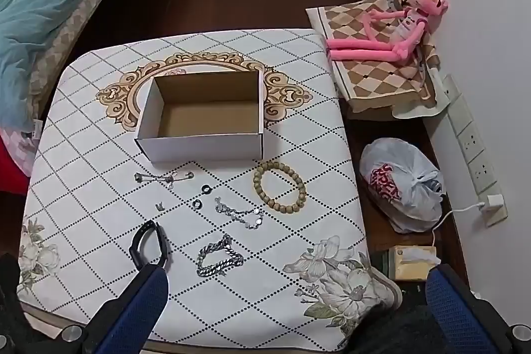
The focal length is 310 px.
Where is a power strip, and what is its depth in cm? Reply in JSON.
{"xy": [474, 149], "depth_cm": 71.6}
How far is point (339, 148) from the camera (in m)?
0.481
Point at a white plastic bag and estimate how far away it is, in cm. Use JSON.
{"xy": [402, 184], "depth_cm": 76.0}
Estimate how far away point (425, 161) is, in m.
0.812
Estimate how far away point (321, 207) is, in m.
0.436
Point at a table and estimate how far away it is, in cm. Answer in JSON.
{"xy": [90, 179], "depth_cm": 42.2}
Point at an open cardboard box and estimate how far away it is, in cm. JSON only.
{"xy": [205, 144], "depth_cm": 41.0}
